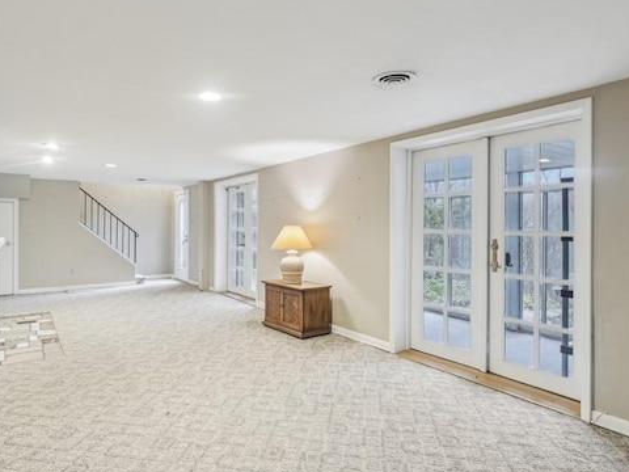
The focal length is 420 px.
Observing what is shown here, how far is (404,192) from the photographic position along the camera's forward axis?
444cm

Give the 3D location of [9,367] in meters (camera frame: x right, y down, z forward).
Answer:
(-2.84, 1.22, 3.76)

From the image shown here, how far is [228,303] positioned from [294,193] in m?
2.30

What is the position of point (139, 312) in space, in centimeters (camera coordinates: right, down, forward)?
(-261, 114, 610)

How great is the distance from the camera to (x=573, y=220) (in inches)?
128

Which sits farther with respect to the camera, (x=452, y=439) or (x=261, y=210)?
(x=261, y=210)

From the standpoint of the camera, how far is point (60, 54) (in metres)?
2.15

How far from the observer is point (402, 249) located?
4.45 metres

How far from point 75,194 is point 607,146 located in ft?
28.0

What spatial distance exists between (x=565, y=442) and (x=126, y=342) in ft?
13.4

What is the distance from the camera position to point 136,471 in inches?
88.0

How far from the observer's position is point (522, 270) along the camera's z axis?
3583 mm

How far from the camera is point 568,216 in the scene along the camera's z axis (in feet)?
10.8

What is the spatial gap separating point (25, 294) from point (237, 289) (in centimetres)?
394

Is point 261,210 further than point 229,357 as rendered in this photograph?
Yes

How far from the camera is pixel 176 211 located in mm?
9999

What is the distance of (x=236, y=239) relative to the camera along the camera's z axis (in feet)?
25.7

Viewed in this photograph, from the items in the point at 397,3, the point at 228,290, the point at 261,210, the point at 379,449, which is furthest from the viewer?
the point at 228,290

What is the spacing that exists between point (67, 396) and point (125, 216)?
286 inches

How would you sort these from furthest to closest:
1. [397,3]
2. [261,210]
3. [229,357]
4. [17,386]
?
[261,210]
[229,357]
[17,386]
[397,3]

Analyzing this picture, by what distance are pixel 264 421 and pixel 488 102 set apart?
9.27 feet

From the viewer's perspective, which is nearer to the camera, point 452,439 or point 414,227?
point 452,439

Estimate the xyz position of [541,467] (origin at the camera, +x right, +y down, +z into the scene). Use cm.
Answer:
(124, 127, 243)
